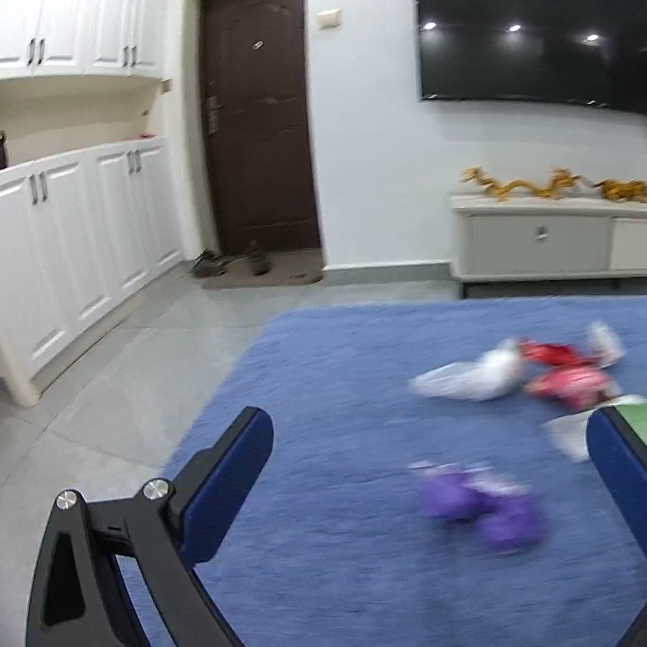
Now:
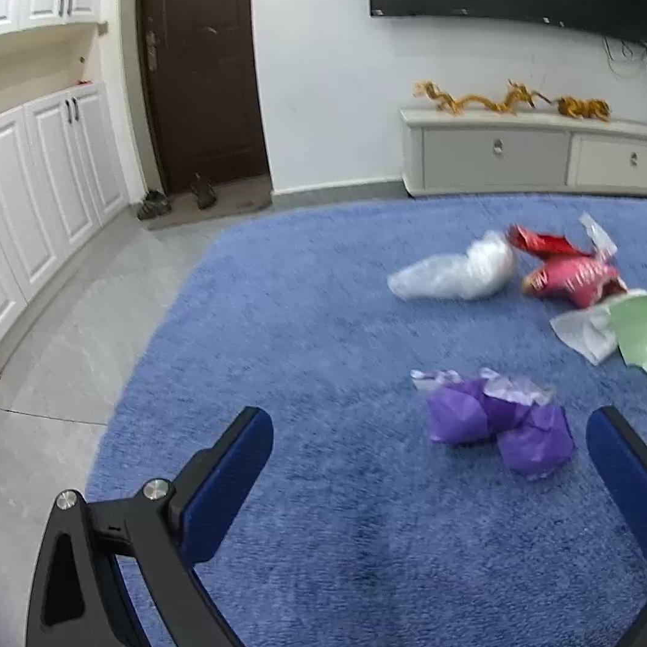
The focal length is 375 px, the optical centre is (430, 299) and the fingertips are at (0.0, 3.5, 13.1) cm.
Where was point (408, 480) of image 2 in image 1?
[403, 544]
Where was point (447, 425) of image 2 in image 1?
[439, 505]
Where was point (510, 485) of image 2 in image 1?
[484, 556]
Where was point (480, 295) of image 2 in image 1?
[490, 397]
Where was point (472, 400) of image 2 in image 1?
[462, 487]
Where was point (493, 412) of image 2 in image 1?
[478, 498]
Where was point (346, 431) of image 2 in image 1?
[360, 502]
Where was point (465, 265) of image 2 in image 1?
[476, 373]
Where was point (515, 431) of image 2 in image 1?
[494, 514]
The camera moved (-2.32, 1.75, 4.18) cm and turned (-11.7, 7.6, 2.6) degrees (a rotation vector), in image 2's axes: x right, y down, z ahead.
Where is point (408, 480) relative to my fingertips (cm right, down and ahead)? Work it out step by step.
Same point in image 1: (403, 544)
Lens distortion: large, but it has little effect on this depth
Corrected for the turn = (403, 544) rotated by (11.7, -7.6, -2.6) degrees = (366, 451)
Parallax in x = 366 - 408 = -42 px
Pixels from centre = 366 - 430 = -64 px
Depth = (focal length * move right - pixels from centre * move ahead) / parallax = (375 * (-2.32) - (-64) * 4.18) / (-42) = (-870 - (-267.52)) / (-42) = -602.48 / (-42) = 14.3 cm
Right of the camera ~ -0.9 cm
Down from the camera ~ 7.6 cm
Offset = (right, down, depth) - fingertips = (-0.9, 7.6, 14.3) - (0.0, 3.5, 13.1) = (-0.9, 4.1, 1.2) cm
Between the fingers? no
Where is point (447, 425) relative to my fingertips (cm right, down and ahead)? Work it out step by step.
Same point in image 1: (439, 505)
Lens distortion: large, but it has little effect on this depth
Corrected for the turn = (439, 505) rotated by (11.7, -7.6, -2.6) degrees = (397, 415)
Parallax in x = 397 - 447 = -50 px
Pixels from centre = 397 - 430 = -33 px
Depth = (focal length * move right - pixels from centre * move ahead) / parallax = (375 * (-2.32) - (-33) * 4.18) / (-50) = (-870 - (-137.94)) / (-50) = -732.06 / (-50) = 14.6 cm
Right of the camera ~ 0.7 cm
Down from the camera ~ 5.1 cm
Offset = (right, down, depth) - fingertips = (0.7, 5.1, 14.6) - (0.0, 3.5, 13.1) = (0.7, 1.6, 1.5) cm
Between the fingers? no
